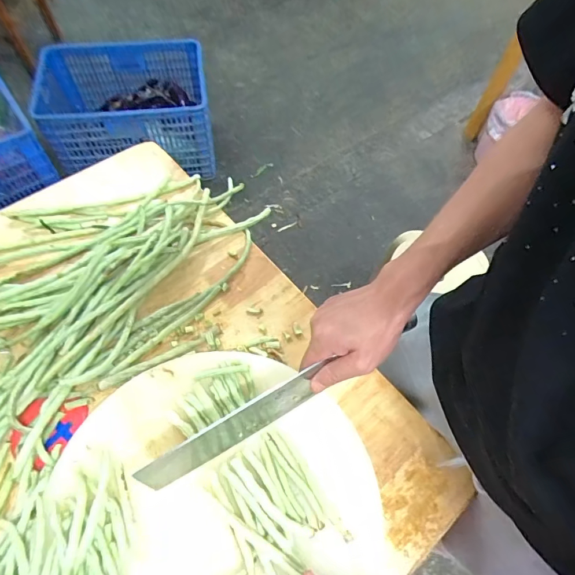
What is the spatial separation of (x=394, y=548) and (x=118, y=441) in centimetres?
34.2

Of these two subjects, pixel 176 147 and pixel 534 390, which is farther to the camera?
pixel 176 147

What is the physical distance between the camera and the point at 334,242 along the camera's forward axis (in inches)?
61.40

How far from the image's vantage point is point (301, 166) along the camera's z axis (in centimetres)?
178.0

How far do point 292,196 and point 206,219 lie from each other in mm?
1061

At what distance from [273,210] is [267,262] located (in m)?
1.030

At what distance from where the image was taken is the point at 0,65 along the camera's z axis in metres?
1.894

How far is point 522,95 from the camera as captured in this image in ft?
5.348

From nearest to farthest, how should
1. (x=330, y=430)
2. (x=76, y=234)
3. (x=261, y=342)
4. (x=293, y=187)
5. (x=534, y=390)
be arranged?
(x=534, y=390) → (x=330, y=430) → (x=261, y=342) → (x=76, y=234) → (x=293, y=187)

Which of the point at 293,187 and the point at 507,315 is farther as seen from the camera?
the point at 293,187

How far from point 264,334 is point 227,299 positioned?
81 millimetres

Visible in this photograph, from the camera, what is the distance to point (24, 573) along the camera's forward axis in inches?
16.07

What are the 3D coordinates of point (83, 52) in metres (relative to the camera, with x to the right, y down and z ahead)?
(-0.802, -0.922, 1.566)

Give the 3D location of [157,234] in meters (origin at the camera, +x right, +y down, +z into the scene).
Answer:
(-0.192, -0.078, 0.591)

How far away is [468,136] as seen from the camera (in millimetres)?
1723

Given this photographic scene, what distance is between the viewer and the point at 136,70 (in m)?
1.648

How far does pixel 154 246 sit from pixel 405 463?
45.3 centimetres

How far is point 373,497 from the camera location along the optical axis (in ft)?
1.594

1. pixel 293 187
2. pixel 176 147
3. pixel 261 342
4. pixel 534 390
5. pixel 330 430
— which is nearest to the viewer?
pixel 534 390

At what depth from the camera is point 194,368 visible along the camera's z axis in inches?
19.98

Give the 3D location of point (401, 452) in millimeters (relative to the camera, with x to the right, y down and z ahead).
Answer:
(147, 212, 514)

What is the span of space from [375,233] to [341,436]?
45.67 inches

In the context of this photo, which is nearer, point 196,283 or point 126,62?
point 196,283
